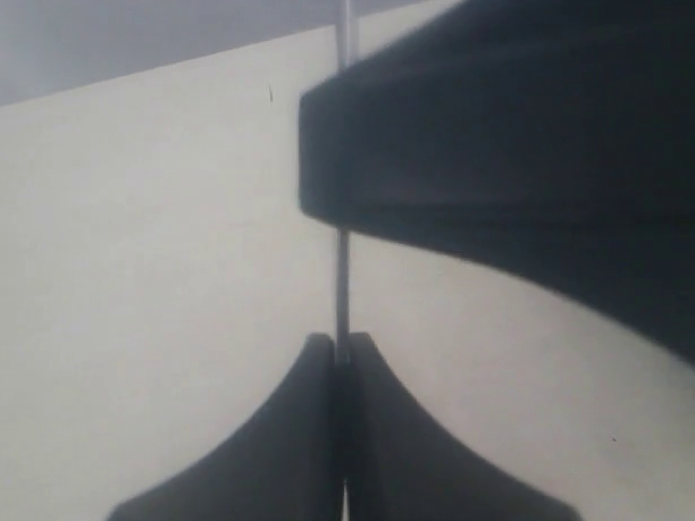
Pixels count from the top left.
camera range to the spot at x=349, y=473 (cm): 9.0
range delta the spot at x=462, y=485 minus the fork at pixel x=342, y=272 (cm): -30.8
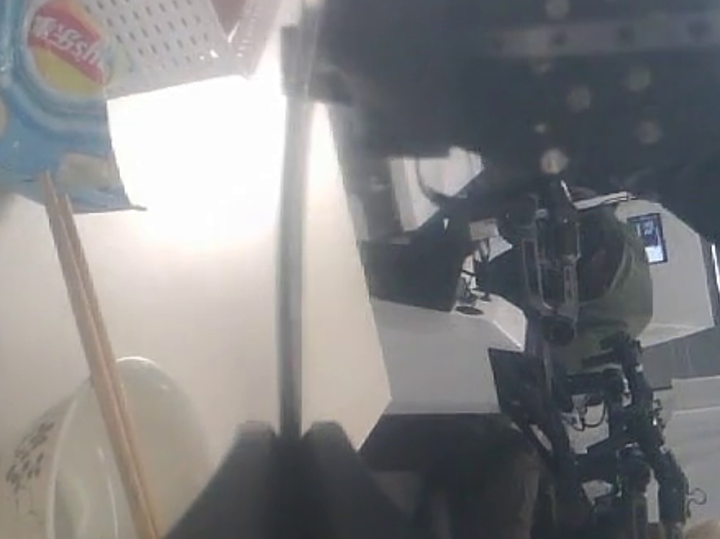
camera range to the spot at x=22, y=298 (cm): 36.5
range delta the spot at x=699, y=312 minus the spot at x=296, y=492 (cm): 499.7
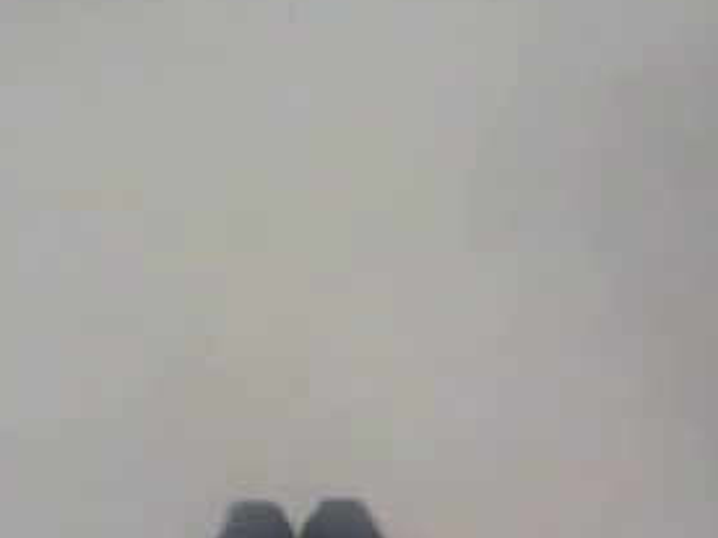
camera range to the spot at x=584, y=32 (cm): 57.5
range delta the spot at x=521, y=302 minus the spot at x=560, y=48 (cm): -10.3
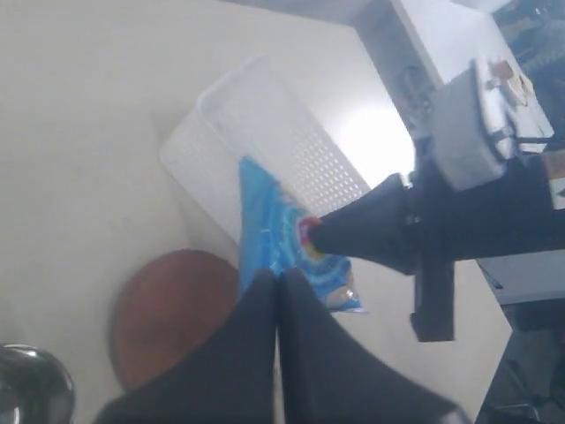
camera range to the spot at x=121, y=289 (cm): 36.9
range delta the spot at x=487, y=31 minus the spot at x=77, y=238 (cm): 186.1
